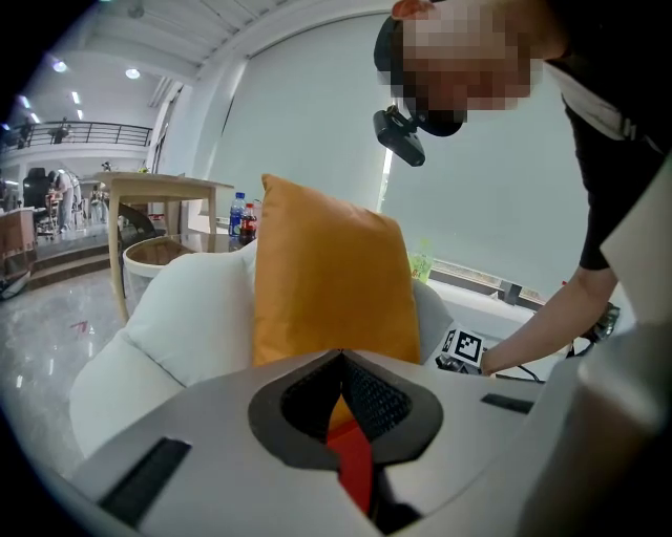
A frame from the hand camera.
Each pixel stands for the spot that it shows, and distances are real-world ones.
Question: If I drew a straight line from the spot at pixel (443, 278) to the spot at pixel (296, 316), how long would it be? Reply in plain English.
Answer: The real-world distance between the spot at pixel (443, 278) and the spot at pixel (296, 316) is approximately 850 millimetres.

Question: The spot at pixel (429, 351) is how far from the spot at pixel (332, 198)? Reply in plain English.
Answer: Straight-line distance, the spot at pixel (332, 198) to the spot at pixel (429, 351): 515 millimetres.

Question: What's the depth to the spot at pixel (301, 257)? Reply in plain English.
Answer: The distance between the lens and the spot at pixel (301, 257) is 230 millimetres.

Question: Is the spot at pixel (296, 316) more distant from the camera than 120 millimetres? Reply YES or NO.
Answer: YES

Question: For my depth test, please say which of the spot at pixel (443, 278) and the spot at pixel (294, 305) is the farther object. Reply in plain English.
Answer: Between the spot at pixel (443, 278) and the spot at pixel (294, 305), the more distant from the lens is the spot at pixel (443, 278).

Question: What's the depth to the spot at pixel (332, 198)? Reply in plain English.
Answer: The distance from the camera to the spot at pixel (332, 198) is 318 millimetres.

